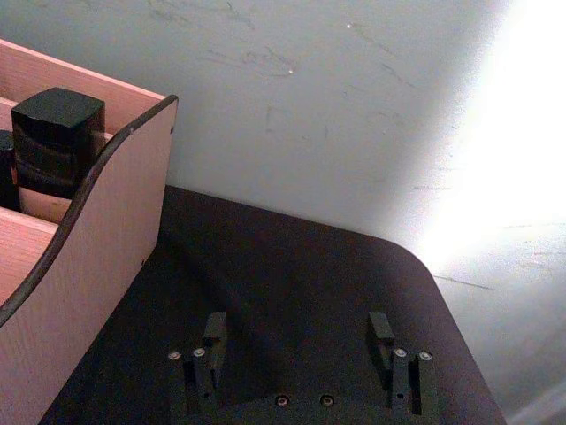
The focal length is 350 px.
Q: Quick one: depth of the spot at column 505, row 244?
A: about 45.0 centimeters
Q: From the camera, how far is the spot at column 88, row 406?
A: about 19.4 centimeters
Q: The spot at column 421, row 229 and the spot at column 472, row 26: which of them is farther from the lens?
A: the spot at column 421, row 229
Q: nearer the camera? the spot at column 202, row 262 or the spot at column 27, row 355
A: the spot at column 27, row 355
